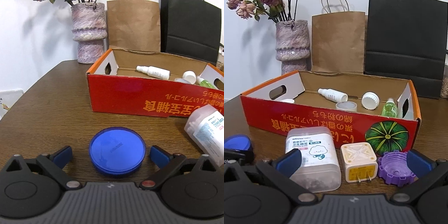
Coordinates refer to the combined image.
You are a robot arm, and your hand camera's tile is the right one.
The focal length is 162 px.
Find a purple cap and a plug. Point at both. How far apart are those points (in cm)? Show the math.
Purple cap: pixel (395, 169), depth ≈ 18.3 cm
Plug: pixel (358, 159), depth ≈ 18.3 cm
Gap in the image plane ≈ 4.7 cm
Depth gap = 18.3 - 18.3 = 0.0 cm
Total distance = √(gap in the image plane² + depth gap²) = √(4.7² + 0.0²) = 4.7 cm
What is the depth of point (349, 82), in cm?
43.3
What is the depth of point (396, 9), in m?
0.400
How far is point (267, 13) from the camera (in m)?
0.439
